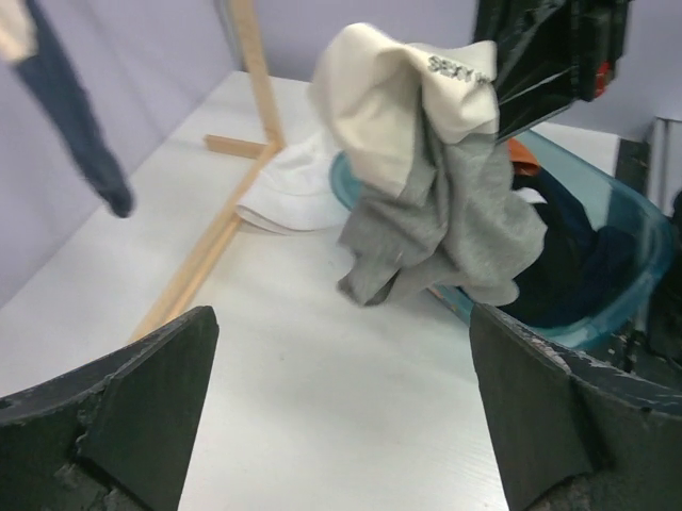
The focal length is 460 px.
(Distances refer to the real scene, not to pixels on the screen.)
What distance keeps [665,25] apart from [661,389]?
0.718 m

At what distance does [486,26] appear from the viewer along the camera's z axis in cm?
24.1

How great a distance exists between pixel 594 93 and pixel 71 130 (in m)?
0.275

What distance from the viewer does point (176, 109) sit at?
31.79 inches

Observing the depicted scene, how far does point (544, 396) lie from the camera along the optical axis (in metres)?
0.092

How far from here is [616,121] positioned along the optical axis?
72.3 cm

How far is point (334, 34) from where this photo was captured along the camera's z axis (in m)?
0.814

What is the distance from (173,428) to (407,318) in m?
0.443

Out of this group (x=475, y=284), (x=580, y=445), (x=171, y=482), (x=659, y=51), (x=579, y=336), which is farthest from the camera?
(x=659, y=51)

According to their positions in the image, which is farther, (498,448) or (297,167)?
(297,167)

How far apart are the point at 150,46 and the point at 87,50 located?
0.375ft

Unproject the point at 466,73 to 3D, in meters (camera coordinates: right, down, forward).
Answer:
(0.057, -0.083, 0.209)

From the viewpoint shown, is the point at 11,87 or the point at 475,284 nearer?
the point at 475,284

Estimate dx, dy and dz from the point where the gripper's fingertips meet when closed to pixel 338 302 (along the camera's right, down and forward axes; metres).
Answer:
(-0.003, 0.038, 0.412)

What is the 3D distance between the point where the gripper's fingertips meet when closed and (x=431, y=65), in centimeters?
12.2

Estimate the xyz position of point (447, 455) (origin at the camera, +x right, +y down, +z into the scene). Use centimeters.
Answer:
(10.3, 19.4, 44.3)

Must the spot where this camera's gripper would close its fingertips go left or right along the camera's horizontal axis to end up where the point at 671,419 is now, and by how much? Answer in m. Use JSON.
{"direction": "right", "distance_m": 0.042}

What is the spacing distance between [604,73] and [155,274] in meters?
0.556

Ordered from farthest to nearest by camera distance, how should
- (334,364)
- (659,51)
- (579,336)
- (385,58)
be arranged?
(659,51)
(334,364)
(579,336)
(385,58)

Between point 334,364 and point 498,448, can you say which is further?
point 334,364

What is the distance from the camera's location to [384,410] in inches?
18.76

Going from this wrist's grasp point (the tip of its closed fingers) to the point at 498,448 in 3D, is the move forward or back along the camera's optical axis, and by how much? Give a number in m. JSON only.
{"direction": "back", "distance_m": 0.029}

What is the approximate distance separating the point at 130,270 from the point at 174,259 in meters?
0.060

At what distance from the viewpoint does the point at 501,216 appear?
0.279m

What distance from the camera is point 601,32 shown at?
226 mm

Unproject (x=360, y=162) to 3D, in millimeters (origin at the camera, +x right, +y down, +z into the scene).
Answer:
(11, -50, 246)

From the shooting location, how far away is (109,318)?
58.6cm
